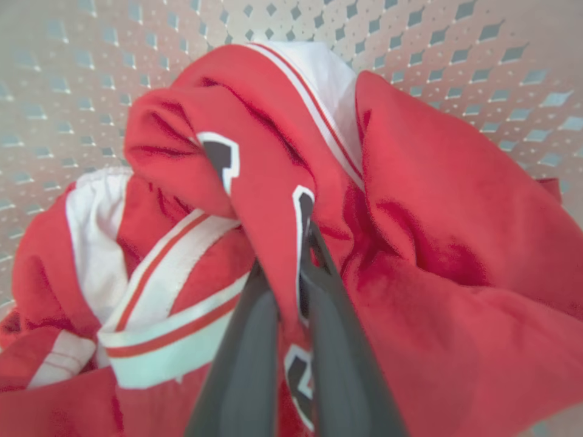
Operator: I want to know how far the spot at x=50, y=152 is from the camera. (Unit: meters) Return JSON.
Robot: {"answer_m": 0.129}
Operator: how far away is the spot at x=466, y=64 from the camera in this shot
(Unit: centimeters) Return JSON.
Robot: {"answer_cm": 12.1}
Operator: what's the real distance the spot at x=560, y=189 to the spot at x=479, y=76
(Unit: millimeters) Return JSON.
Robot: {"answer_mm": 59}
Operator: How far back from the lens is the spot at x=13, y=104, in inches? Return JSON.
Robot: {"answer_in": 4.0}
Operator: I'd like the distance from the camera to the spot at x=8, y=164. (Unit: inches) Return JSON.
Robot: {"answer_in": 4.6}
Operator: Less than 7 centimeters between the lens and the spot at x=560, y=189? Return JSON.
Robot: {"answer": false}
